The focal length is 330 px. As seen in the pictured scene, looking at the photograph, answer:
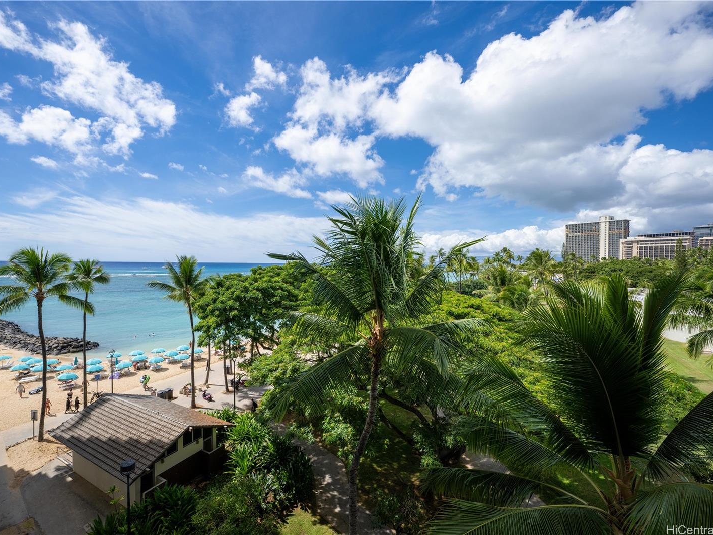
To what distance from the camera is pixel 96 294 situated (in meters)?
76.4

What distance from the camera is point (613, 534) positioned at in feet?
14.2

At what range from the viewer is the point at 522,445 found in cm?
528

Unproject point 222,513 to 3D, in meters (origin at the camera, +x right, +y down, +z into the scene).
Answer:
(-3.23, 5.89, 7.60)

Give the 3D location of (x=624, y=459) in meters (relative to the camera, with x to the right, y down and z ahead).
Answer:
(3.70, 2.68, 4.72)

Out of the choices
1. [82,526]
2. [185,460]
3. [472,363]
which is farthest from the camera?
[185,460]

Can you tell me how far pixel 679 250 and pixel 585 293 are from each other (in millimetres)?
83683

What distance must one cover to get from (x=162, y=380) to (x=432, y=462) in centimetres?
2338

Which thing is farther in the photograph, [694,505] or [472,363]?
[472,363]

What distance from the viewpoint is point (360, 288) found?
6755mm

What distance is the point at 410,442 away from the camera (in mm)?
11886

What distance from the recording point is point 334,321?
7304 mm

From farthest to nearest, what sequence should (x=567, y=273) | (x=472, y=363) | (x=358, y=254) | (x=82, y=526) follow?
(x=567, y=273), (x=82, y=526), (x=358, y=254), (x=472, y=363)

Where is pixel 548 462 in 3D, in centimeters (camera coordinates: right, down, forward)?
(285, 292, 502)

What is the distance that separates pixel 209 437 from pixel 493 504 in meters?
10.9

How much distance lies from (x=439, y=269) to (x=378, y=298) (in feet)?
4.53

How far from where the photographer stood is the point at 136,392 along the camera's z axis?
21229 mm

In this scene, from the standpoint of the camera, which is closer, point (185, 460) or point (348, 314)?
point (348, 314)

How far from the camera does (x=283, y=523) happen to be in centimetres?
919

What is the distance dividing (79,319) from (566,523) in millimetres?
66579

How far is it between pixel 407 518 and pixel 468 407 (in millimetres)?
4960

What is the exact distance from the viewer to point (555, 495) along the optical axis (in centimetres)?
1031

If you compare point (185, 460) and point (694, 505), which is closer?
point (694, 505)
